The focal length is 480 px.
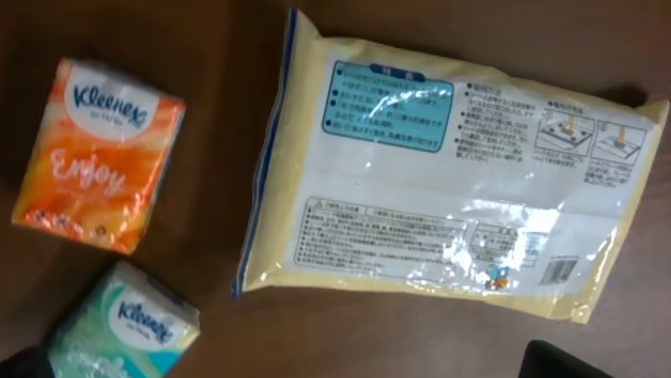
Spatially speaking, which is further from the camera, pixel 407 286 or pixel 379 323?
pixel 379 323

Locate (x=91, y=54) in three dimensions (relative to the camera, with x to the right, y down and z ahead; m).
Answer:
(-0.111, -0.061, 0.206)

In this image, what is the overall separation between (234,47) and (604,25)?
0.663 feet

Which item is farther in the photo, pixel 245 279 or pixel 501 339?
pixel 501 339

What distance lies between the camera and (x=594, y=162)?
0.255 m

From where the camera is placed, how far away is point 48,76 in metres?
0.203

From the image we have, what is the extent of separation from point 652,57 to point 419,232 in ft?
0.576

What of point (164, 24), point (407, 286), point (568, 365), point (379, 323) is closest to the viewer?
point (568, 365)

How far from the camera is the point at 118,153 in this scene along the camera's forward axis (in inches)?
7.64

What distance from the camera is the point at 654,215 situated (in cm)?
32.1

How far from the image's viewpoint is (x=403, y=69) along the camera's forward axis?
222 millimetres

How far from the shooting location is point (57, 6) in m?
0.197

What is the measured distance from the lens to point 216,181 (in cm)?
23.7

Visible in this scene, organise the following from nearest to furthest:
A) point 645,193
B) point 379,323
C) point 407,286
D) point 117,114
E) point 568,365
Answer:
point 568,365
point 117,114
point 407,286
point 379,323
point 645,193

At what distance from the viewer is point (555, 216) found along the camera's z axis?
0.259m

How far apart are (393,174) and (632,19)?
168 millimetres

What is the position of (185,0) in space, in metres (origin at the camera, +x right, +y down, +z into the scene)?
(-0.068, -0.086, 0.211)

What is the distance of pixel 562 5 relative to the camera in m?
0.264

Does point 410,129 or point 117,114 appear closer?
point 117,114

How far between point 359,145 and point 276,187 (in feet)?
0.141

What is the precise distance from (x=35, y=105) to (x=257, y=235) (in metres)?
0.118

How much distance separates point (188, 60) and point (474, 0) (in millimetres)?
147

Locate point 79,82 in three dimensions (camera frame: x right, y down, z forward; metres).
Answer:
(-0.102, -0.043, 0.181)
